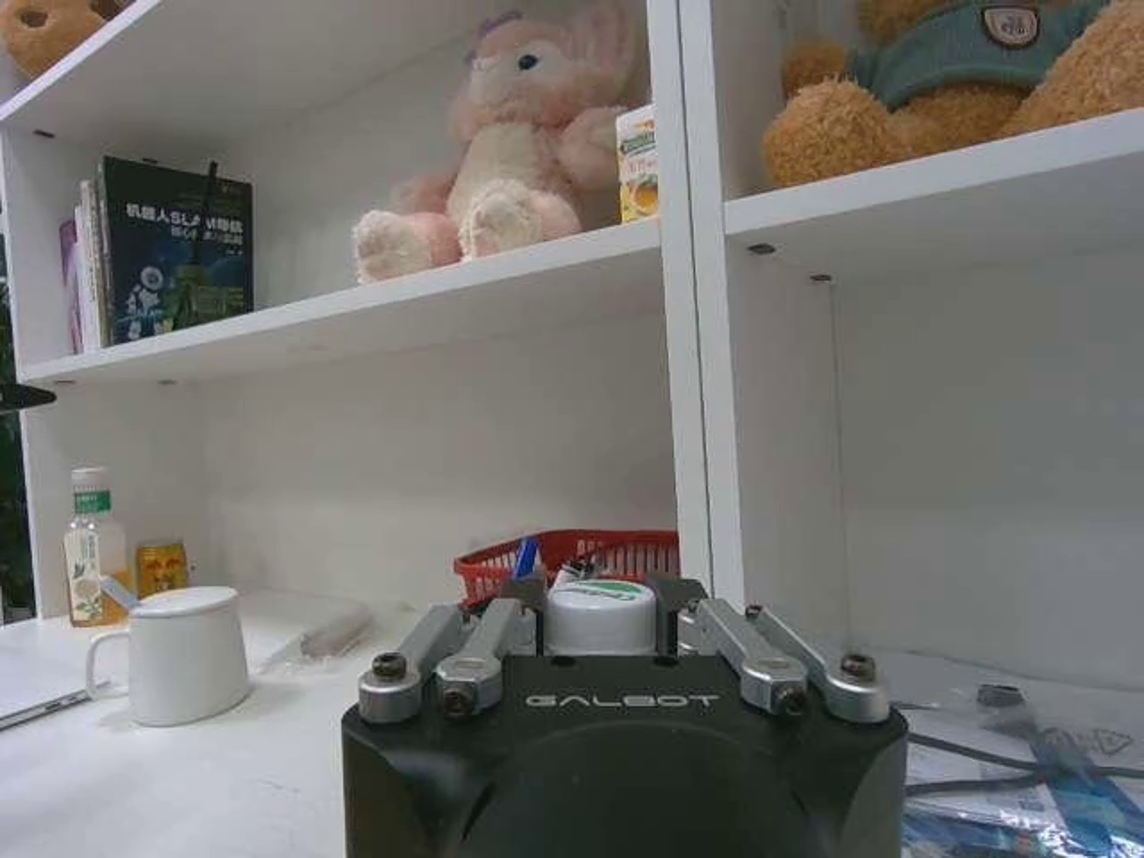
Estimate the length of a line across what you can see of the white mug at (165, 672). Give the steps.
Actual size ≈ 10.6 cm
Edges: (158, 594), (171, 722)
Size in pixels = √((171 - 158)² + (722 - 594)²) = 129 px
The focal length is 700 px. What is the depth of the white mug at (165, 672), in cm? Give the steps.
Depth = focal length · actual size / size in pixels = 700 · 10.6 / 129 = 57.5 cm
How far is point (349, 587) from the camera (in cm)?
95.4
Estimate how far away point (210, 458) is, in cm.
113.0
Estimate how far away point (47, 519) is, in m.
0.959
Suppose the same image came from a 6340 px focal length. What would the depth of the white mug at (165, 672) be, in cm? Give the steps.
Depth = focal length · actual size / size in pixels = 6340 · 10.6 / 129 = 521.0 cm
